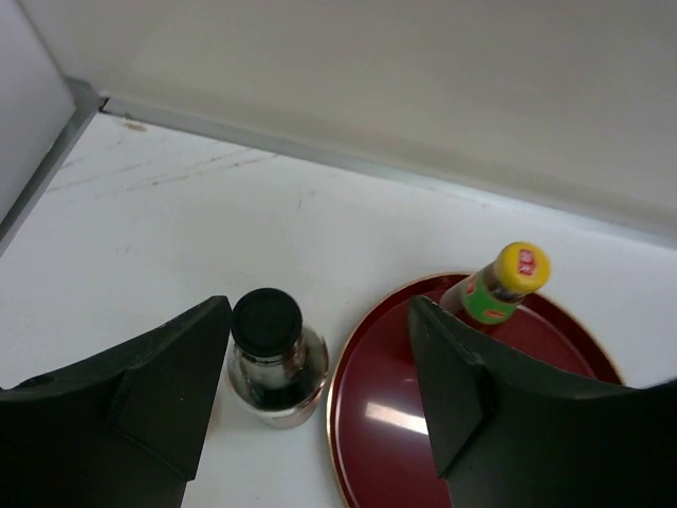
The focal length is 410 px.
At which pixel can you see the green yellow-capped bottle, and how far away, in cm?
(502,284), 26.9 cm

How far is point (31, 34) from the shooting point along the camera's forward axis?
50.1 cm

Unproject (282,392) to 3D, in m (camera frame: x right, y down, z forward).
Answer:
(-0.027, 0.075, 0.235)

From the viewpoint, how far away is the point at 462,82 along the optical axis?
1.348 feet

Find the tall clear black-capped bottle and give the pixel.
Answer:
[270,355]

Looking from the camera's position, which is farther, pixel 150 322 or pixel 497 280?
pixel 150 322

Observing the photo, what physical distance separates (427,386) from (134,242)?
42.3 cm

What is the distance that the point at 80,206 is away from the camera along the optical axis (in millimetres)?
474

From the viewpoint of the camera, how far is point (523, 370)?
0.258ft

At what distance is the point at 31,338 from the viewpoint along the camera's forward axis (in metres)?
0.407

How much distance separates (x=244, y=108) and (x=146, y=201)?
0.558ft

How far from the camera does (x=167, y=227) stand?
471 mm

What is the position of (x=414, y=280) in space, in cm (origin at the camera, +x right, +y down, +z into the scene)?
(8.8, 2.2, 43.5)

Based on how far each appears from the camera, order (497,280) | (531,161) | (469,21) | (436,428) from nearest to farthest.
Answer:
(436,428), (497,280), (469,21), (531,161)

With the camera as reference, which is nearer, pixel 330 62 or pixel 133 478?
pixel 133 478

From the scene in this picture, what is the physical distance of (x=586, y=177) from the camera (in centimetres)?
48.1

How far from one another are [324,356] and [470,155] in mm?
346

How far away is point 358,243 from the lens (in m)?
0.479

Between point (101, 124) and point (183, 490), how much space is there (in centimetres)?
54.8
